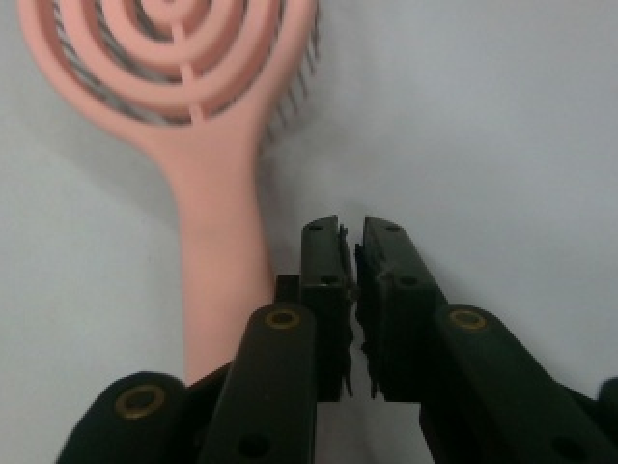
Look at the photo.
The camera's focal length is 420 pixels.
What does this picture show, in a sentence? A black two-jawed gripper is held over a plain pale surface, beside a pink hairbrush with a curved, open pattern in its head.
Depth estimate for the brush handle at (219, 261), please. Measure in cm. Approximately 8.2 centimeters
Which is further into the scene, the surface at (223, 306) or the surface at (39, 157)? The surface at (39, 157)
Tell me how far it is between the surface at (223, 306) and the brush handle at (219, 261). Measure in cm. Approximately 0.9 centimeters
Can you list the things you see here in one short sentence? I can see a pink hairbrush and a black gripper over a pale surface.
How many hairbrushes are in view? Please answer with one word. One
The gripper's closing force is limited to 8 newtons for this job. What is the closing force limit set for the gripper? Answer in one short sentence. The closing force is limited to 8 newtons.
